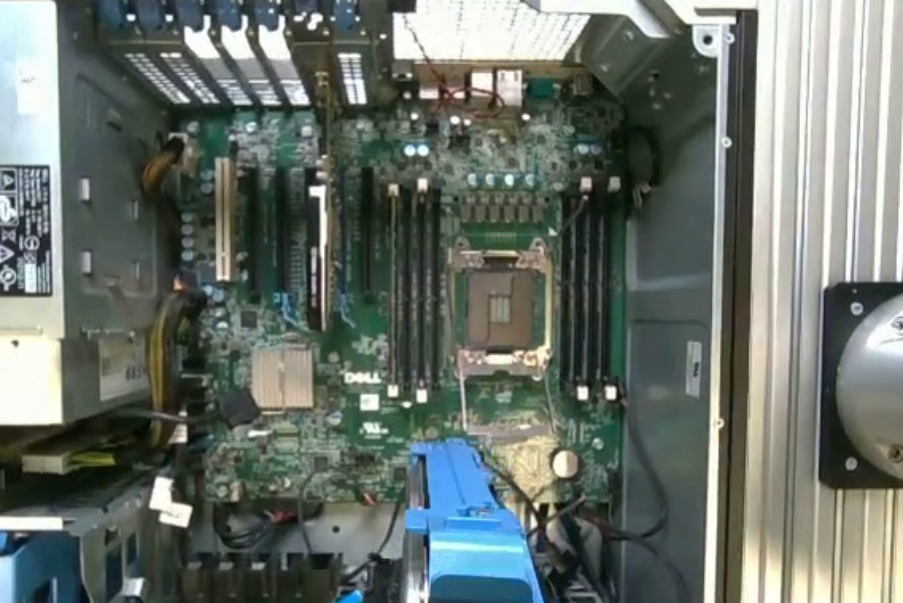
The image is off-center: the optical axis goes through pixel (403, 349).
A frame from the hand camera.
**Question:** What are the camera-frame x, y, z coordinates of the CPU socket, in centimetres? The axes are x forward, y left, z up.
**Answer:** (45.6, -7.2, 4.5)

